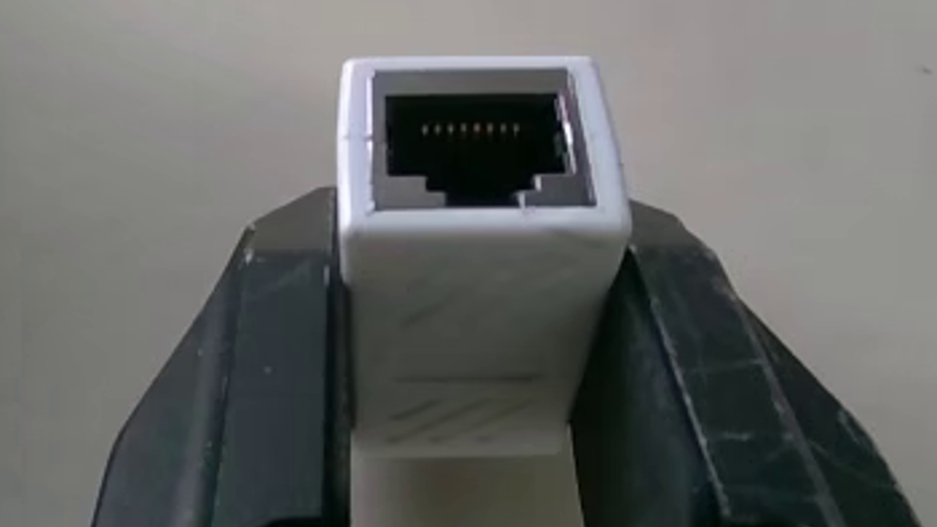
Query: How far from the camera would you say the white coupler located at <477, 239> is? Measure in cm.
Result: About 7.5 cm.
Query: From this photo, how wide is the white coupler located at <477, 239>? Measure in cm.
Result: About 2.0 cm.
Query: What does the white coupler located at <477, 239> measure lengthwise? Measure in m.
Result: About 0.034 m.
